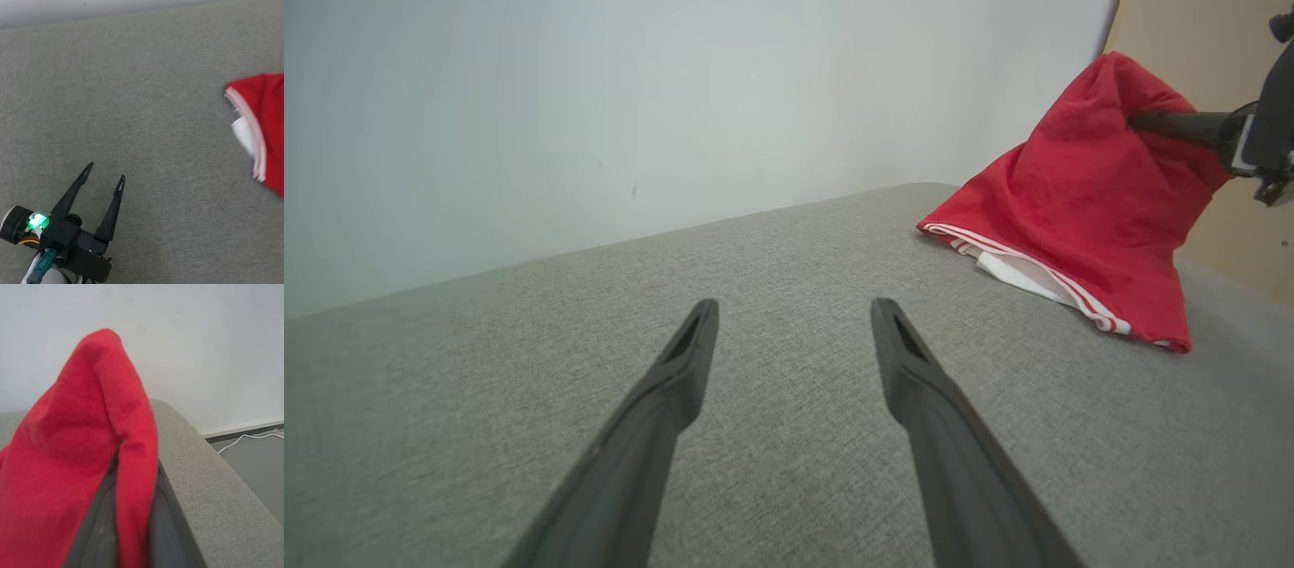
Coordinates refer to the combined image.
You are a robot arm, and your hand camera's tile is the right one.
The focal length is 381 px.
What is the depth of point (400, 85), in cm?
31.5
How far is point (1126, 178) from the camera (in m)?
0.28
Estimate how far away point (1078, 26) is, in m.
0.86
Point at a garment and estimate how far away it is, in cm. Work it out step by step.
Location: (1081, 198)
Opposite edges: (1047, 299), (1175, 91)
Size in the image = √((1175 − 1047)² + (299 − 91)²) = 244 px
Real size ≈ 18.0 cm
Distance = focal length × real size ÷ size in the image = 381 × 18.0 ÷ 244 = 28.1 cm
